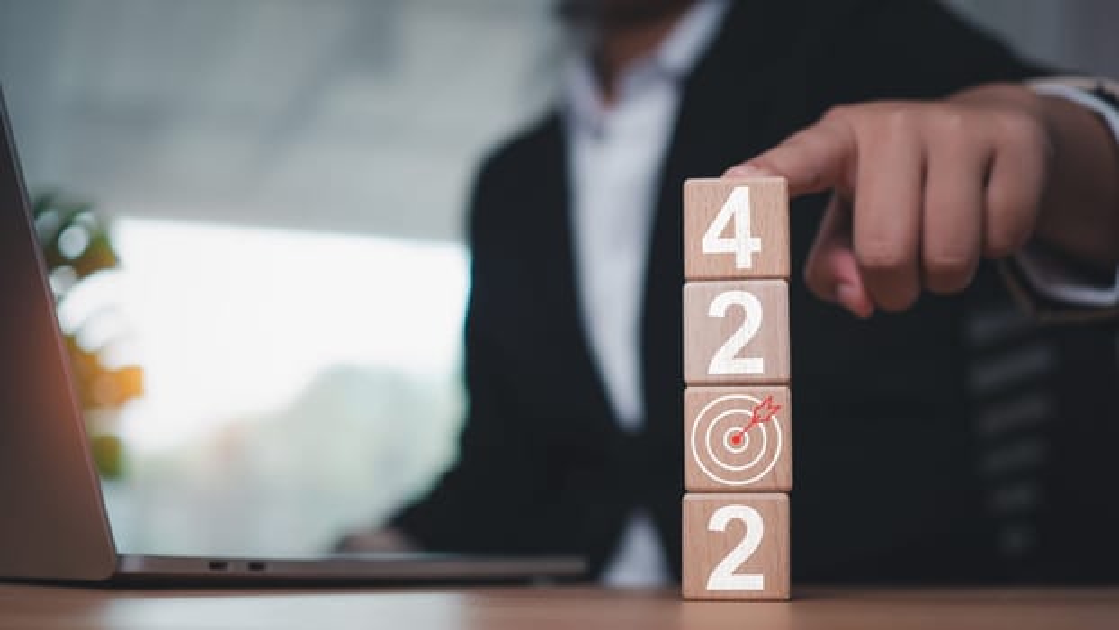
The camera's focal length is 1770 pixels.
camera to the stack of wooden blocks at 736,387 distance pls -> 0.590 m
Estimate the camera's range to the surface at 11,510. -> 0.599 m
what depth is the surface at 900,245 at -> 0.652 m
How far away does the surface at 733,423 sit from the point where this was shot? -> 0.588 m
I want to know how far the surface at 47,479 is from the camera. -> 0.578 m
how far the surface at 11,510 from the stack of wooden blocks at 736,387 -> 0.248 m
